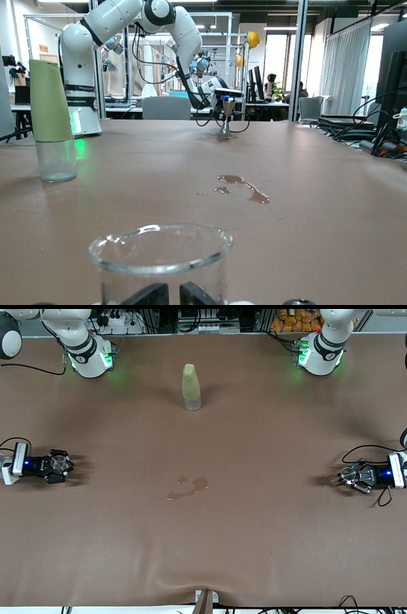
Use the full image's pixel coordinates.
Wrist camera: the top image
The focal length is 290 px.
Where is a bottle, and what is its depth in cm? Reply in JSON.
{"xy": [52, 123], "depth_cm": 55.5}
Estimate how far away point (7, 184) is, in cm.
57.3
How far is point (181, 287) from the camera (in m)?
0.099
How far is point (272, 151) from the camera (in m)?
0.903
